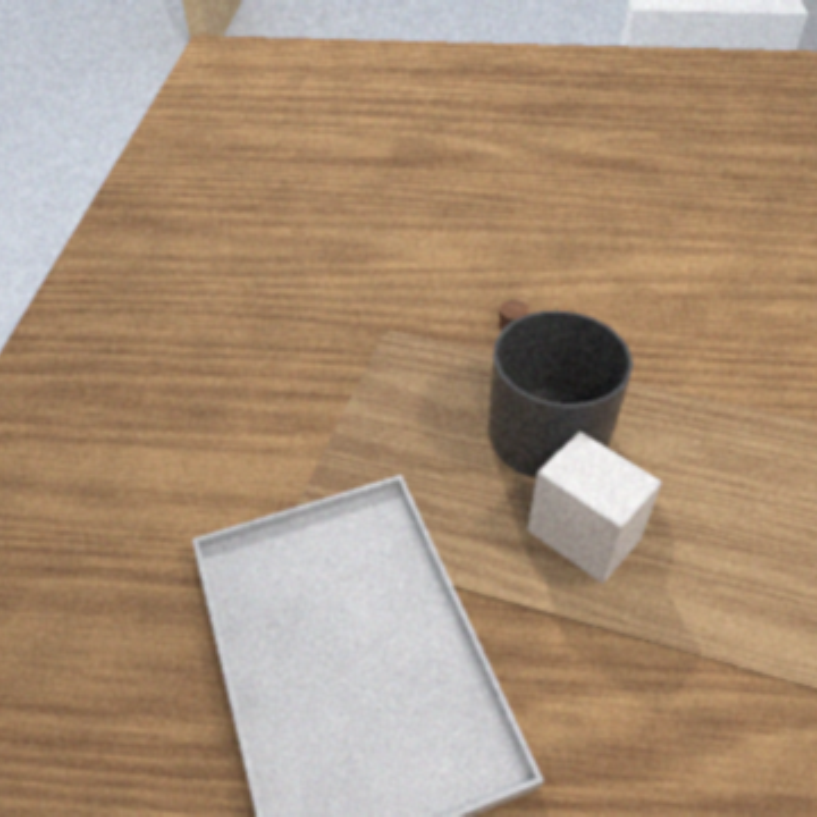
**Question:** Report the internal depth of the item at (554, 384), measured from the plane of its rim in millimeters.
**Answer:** 87

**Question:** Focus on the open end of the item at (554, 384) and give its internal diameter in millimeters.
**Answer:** 98

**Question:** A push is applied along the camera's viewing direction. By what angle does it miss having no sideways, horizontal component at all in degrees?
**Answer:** 42

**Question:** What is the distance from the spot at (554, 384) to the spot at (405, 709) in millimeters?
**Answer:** 309

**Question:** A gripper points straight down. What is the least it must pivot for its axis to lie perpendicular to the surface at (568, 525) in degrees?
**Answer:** 90

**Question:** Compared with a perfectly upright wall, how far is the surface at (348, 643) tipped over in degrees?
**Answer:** 90

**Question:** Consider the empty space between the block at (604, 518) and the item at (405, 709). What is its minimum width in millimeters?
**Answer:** 74

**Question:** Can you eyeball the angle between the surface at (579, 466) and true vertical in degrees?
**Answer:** 90

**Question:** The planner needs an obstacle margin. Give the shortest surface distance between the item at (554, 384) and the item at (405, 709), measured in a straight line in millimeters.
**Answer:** 83

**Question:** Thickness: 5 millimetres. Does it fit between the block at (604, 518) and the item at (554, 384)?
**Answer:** yes

